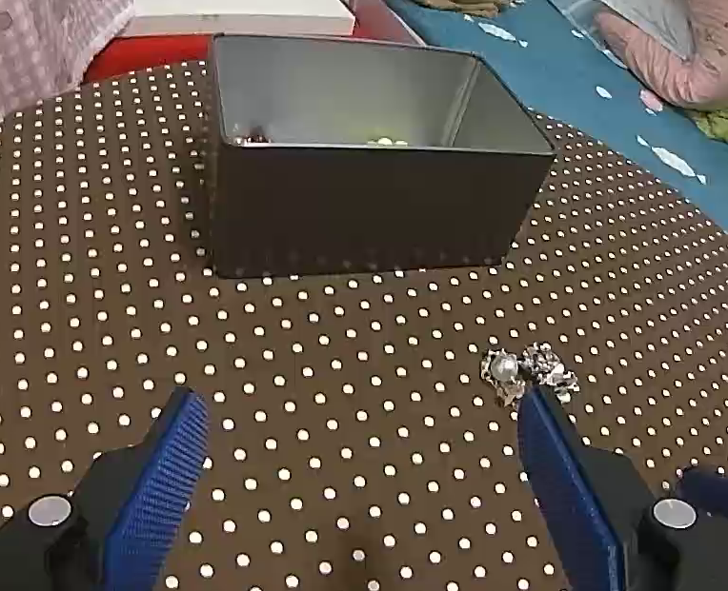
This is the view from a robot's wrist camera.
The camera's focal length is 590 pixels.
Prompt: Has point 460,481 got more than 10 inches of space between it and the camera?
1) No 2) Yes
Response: 1

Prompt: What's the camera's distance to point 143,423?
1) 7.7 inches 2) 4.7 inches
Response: 1

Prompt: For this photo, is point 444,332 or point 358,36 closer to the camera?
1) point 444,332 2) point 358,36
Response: 1

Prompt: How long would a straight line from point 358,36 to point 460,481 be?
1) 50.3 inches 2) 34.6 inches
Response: 1

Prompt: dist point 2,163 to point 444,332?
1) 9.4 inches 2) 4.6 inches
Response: 1

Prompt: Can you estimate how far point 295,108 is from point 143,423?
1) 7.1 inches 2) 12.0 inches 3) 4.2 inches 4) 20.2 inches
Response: 1

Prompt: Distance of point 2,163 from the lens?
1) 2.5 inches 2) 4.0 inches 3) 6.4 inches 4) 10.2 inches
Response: 4

